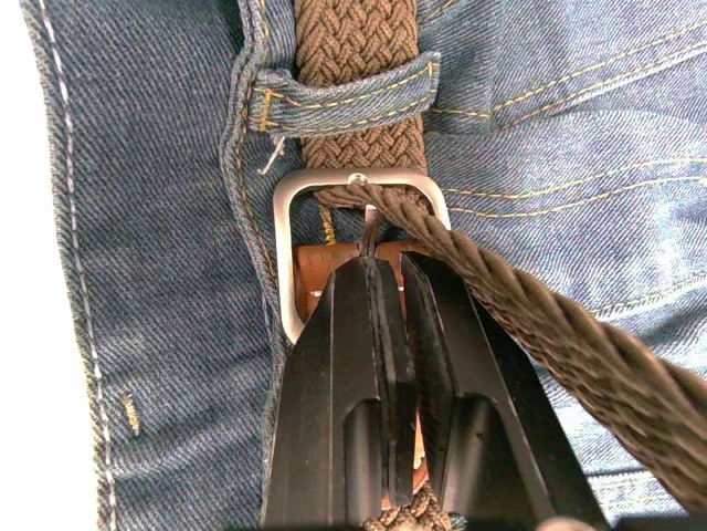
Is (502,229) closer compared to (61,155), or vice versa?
(61,155)

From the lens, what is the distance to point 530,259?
11.5 cm

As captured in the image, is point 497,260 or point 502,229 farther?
point 502,229

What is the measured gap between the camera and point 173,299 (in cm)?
9.6

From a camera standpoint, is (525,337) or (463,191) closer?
(525,337)

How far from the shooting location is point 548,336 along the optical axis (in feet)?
0.22

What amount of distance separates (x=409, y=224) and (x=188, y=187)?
5.1 centimetres

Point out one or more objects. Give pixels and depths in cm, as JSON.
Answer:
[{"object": "silver buckle", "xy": [289, 199], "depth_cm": 9.9}]

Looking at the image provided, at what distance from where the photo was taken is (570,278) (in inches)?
4.58

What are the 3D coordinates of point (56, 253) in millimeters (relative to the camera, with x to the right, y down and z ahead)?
(-64, -2, 92)

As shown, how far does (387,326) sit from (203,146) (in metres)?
0.06

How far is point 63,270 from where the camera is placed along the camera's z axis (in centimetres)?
9.2

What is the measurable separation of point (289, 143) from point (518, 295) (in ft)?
0.21

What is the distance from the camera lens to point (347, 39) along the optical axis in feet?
0.33

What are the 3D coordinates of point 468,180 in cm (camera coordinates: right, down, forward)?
(3.1, -2.1, 11.6)

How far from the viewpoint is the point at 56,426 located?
9.0 cm

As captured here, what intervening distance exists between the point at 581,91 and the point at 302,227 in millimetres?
93

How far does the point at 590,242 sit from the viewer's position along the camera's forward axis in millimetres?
121
